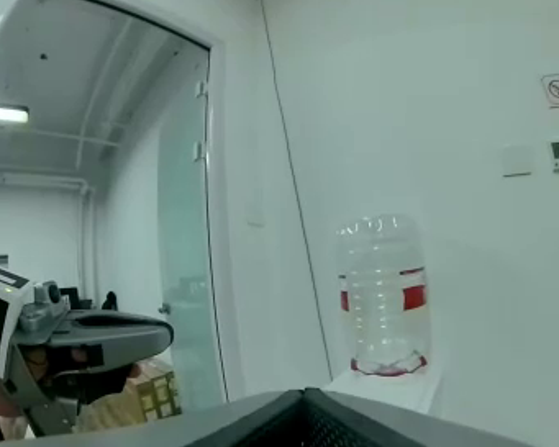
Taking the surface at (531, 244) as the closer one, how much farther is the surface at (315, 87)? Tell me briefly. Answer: Estimated 22.3 inches.
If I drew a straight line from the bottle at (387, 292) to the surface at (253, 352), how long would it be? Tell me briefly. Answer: About 27.2 inches apart.
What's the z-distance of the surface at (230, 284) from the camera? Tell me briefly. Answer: I'd estimate 38.7 inches.
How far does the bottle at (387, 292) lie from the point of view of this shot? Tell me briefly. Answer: Around 21.9 inches.
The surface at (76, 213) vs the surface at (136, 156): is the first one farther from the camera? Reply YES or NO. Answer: YES
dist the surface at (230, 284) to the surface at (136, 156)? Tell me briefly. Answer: Around 93.3 inches.
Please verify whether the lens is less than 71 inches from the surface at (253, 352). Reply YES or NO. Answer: YES
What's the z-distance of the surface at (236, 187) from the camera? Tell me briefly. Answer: 43.6 inches, roughly.
